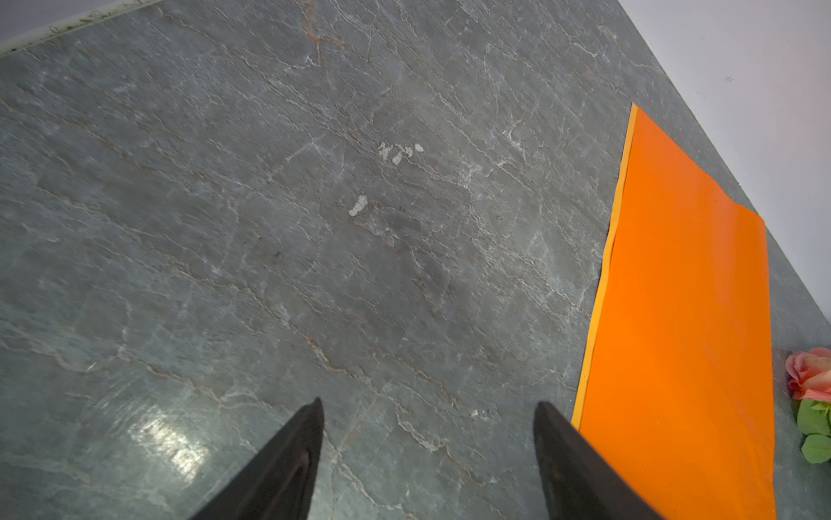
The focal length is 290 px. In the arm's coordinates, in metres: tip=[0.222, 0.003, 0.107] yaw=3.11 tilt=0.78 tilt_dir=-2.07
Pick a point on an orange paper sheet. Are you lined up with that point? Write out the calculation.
Orange paper sheet: pixel (673, 410)
Where the gripper would land, going straight down: (352, 376)
Error right in the image ≈ 0.312 m
Error up in the image ≈ -0.050 m
Image right, in the arm's axes = (cos(yaw), sin(yaw)) = (cos(3.11), sin(3.11)) = (-1.000, 0.032)
Image up, in the arm's axes = (-sin(yaw), cos(yaw)) = (-0.032, -1.000)
Move = error right × image right + error up × image up = 0.312 × (-1.000, 0.032) + (-0.050) × (-0.032, -1.000) = (-0.310, 0.060) m
Goal = tip + move = (0.222, 0.003) + (-0.310, 0.060) = (-0.088, 0.063) m
Length of the move = √((-0.310)² + 0.060²) = 0.316 m
Lined up (within 0.02 m)? 0.316 ≥ 0.02, so no
